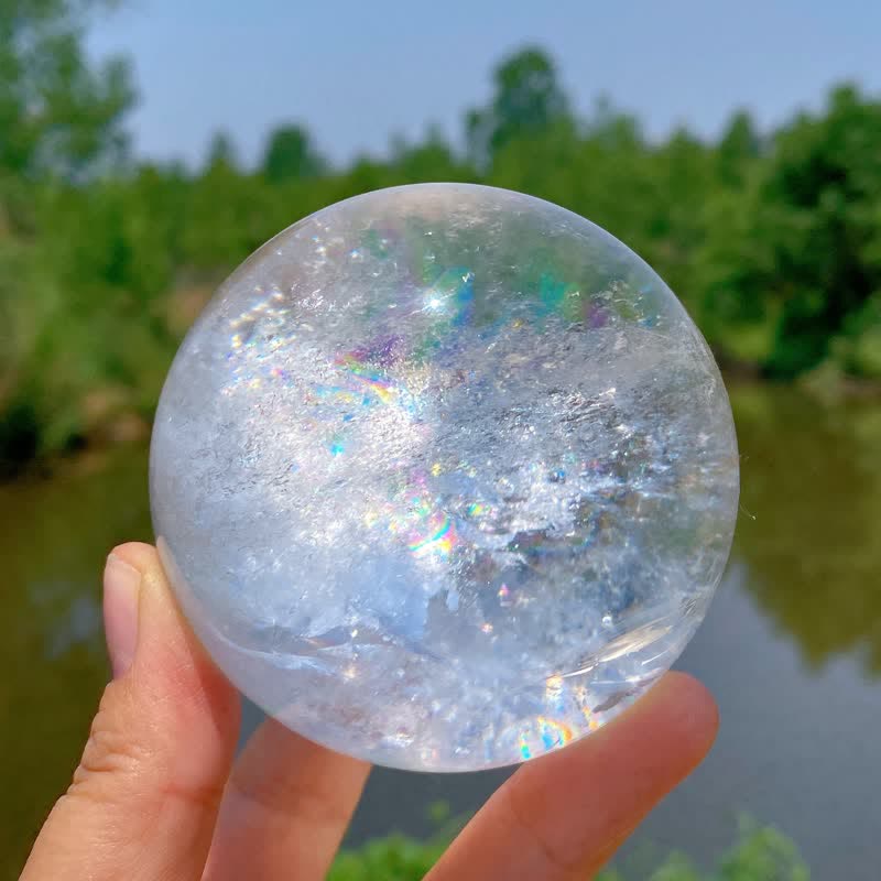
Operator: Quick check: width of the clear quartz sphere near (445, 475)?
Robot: 0.070 m
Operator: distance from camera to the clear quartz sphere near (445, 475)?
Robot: 0.153 m
